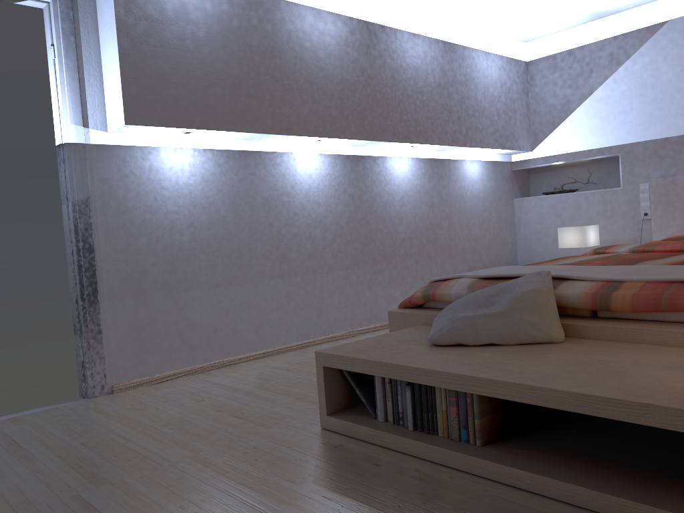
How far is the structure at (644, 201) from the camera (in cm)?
483.0
